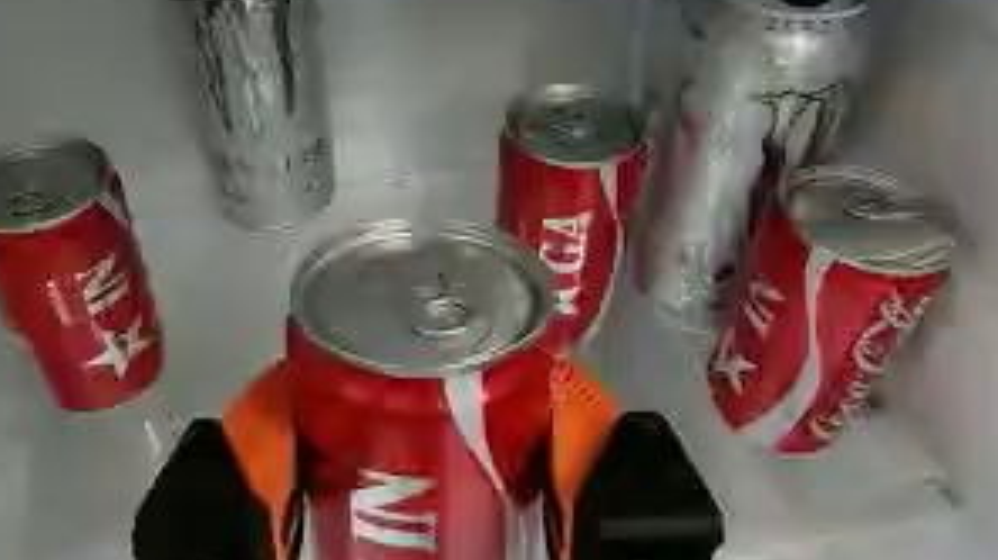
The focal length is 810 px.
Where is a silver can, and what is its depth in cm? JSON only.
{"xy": [244, 8], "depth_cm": 33.4}
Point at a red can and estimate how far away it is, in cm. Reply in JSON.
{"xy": [35, 210], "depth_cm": 27.9}
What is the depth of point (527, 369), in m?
0.136
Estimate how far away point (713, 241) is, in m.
0.322
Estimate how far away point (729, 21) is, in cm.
27.2
